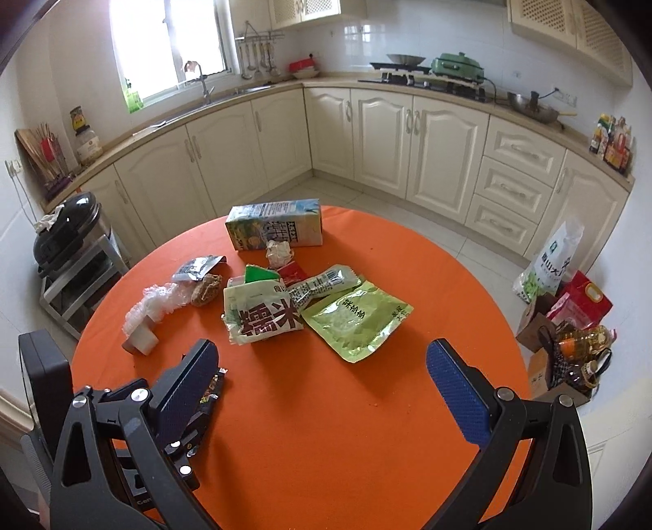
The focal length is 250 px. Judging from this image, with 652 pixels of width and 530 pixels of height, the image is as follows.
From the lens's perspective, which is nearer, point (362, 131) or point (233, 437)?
point (233, 437)

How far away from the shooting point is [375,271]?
0.292 m

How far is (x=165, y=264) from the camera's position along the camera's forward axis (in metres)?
0.339

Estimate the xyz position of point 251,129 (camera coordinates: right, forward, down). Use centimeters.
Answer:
(-43.3, 138.7, -88.4)

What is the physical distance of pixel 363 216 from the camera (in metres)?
0.368

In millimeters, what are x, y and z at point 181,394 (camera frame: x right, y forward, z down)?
(-50, 72, 45)

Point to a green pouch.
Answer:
(359, 322)

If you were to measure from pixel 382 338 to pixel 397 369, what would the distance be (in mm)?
33

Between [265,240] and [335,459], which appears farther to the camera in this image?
[265,240]

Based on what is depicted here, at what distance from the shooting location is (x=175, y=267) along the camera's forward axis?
0.332 metres

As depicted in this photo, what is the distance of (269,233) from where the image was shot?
31.6 centimetres

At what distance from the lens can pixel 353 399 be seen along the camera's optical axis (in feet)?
0.634

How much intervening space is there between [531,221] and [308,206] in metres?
1.310

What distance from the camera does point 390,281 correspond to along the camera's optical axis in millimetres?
280

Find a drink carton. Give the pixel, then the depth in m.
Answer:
(277,228), 0.310 m

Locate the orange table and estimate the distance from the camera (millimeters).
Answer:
[367, 428], 174 millimeters

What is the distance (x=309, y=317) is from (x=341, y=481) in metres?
0.162

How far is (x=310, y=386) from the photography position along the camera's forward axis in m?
0.206

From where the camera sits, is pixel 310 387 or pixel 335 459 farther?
pixel 310 387

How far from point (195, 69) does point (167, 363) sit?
1.900 m
